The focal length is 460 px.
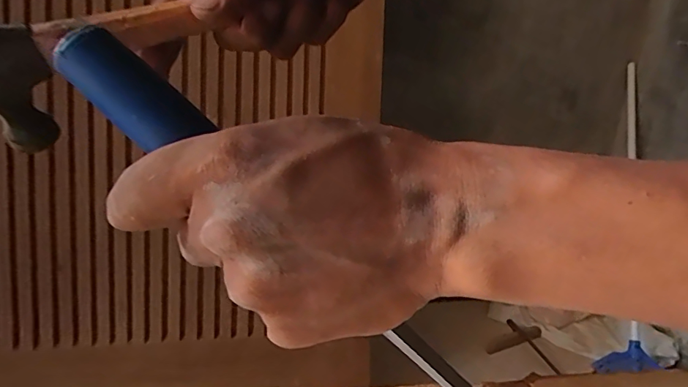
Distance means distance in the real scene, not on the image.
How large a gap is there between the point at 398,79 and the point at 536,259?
0.99m

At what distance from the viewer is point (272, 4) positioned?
0.25 meters

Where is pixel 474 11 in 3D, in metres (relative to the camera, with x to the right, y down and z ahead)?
(0.330, -0.460, 1.111)

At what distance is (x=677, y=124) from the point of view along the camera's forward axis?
41.88 inches

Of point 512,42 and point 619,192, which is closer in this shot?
point 619,192

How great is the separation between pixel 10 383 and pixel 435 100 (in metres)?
0.99

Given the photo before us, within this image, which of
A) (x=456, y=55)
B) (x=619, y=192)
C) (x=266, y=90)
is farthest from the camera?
(x=456, y=55)

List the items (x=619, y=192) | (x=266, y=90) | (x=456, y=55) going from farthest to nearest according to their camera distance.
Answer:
1. (x=456, y=55)
2. (x=266, y=90)
3. (x=619, y=192)

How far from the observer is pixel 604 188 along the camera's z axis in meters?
0.15

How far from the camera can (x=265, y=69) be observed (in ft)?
1.01

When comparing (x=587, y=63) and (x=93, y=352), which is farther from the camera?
(x=587, y=63)

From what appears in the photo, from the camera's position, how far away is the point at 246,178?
15.4 centimetres

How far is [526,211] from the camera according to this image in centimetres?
15.7

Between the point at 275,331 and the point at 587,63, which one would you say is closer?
the point at 275,331

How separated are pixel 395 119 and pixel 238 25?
2.970ft

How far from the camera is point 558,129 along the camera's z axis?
1.27 metres

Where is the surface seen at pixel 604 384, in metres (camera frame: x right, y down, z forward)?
(0.137, 0.100, 0.237)

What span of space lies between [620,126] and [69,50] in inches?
55.62

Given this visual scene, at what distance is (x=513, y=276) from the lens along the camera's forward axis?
15.8cm

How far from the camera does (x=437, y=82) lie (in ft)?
3.76

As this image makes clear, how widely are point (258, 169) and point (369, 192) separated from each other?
39 mm

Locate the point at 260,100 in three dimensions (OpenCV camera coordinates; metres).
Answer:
(-0.055, -0.062, 0.309)

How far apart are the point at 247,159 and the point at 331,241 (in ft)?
0.13
